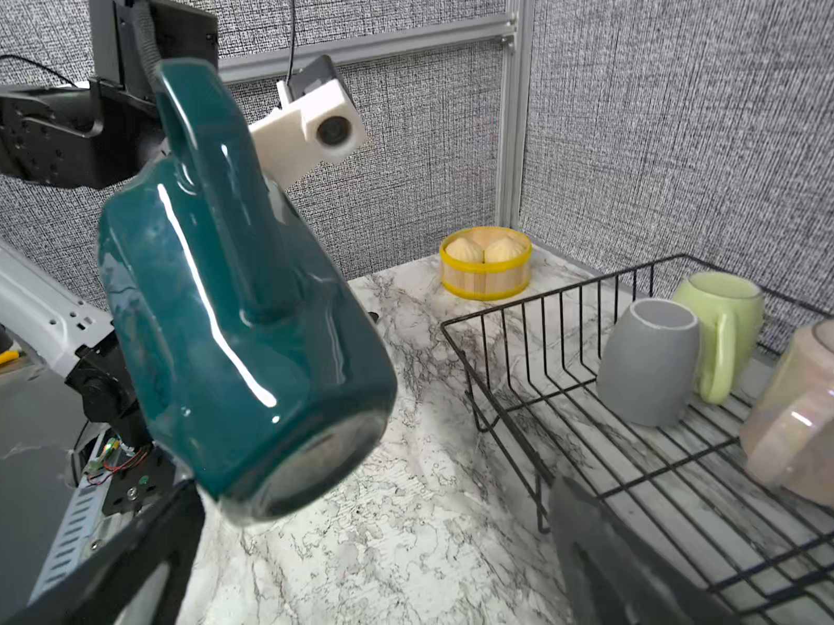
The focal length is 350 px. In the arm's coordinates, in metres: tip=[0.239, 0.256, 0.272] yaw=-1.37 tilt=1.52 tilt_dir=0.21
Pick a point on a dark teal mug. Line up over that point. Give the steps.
Dark teal mug: at (236, 336)
Going straight down, the gripper lands: below the image
Offset right in the image ≈ -0.032 m
Offset up in the image ≈ 0.017 m
Image right, in the arm's axes = (cos(yaw), sin(yaw)) = (cos(-1.37), sin(-1.37)) = (0.199, -0.980)
Image up, in the arm's axes = (-sin(yaw), cos(yaw)) = (0.980, 0.199)
Move = offset right · image right + offset up · image up = -0.032 · (0.199, -0.980) + 0.017 · (0.980, 0.199) = (0.010, 0.035) m
New position = tip + move = (0.239, 0.256) + (0.010, 0.035) = (0.249, 0.291) m
Distance to move = √(0.010² + 0.035²) = 0.036 m
Lined up before the move (within 0.02 m)? 0.036 ≥ 0.02, so no
